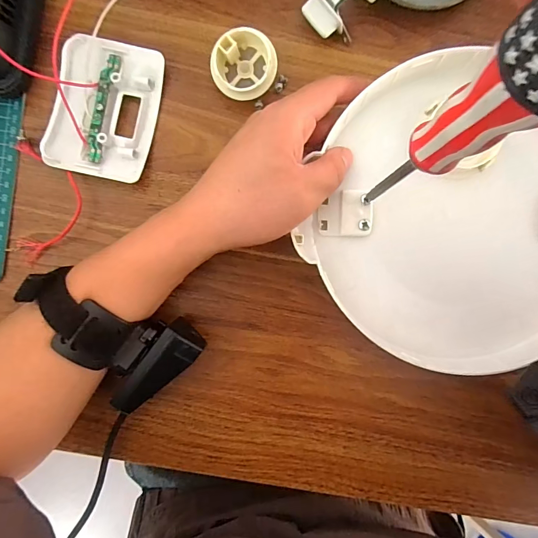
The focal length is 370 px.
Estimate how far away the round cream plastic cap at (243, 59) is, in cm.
27.6
